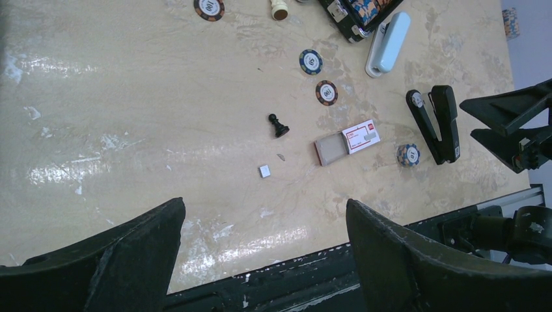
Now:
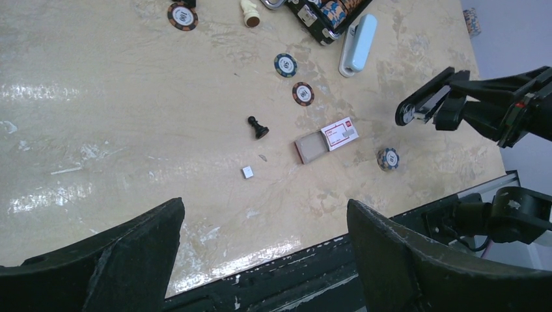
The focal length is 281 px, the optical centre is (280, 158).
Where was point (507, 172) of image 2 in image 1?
[531, 185]
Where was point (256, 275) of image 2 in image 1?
[266, 275]
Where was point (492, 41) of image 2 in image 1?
[531, 45]
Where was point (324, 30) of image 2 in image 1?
[354, 27]
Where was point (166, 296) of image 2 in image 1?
[176, 290]
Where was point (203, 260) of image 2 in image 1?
[214, 257]
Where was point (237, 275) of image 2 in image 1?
[248, 274]
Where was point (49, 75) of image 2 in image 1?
[74, 61]
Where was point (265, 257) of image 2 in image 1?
[276, 257]
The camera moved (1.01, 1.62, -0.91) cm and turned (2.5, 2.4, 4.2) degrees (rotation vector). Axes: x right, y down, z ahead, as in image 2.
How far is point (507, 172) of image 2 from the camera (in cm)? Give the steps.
Match in image 1: (531, 185)
Lens distortion: small
Corrected for the turn = (531, 185) rotated by (-2.5, -2.4, -4.2) degrees = (513, 179)
Shift in y = 179 - 172 = 7 px, too small to triangulate
Depth by eye ~ 72.1 cm
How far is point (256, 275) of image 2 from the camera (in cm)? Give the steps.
Match in image 1: (266, 275)
Lens distortion: small
Corrected for the turn = (266, 275) rotated by (-2.5, -2.4, -4.2) degrees = (263, 291)
Shift in y = 291 - 275 = 16 px
Pixels from centre = 291 - 158 = 133 px
Depth = (focal length * move down - pixels from centre * move ahead) / shift = (281 * 1.62 - 133 * (-0.91)) / 16 = (455.22 - (-121.03)) / 16 = 576.25 / 16 = 36.0 cm
